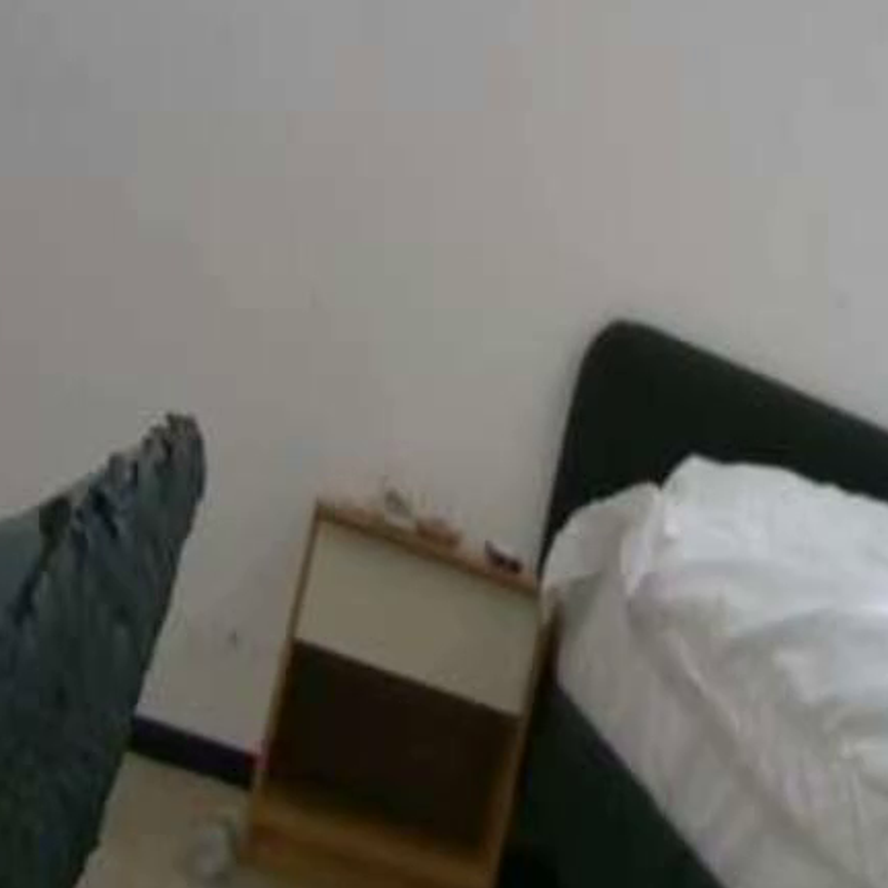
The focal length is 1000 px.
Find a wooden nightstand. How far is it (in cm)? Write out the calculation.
Position in the image: (412, 658)
Opposite edges: (276, 691), (521, 746)
Span in the image = √((521 − 276)² + (746 − 691)²) = 251 px
Actual span ≈ 39.1 cm
Distance from the camera = focal length × actual span / span in the image = 1000 × 39.1 / 251 = 155.8 cm
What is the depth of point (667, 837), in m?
1.02
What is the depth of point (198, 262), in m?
1.78
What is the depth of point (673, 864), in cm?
99.1
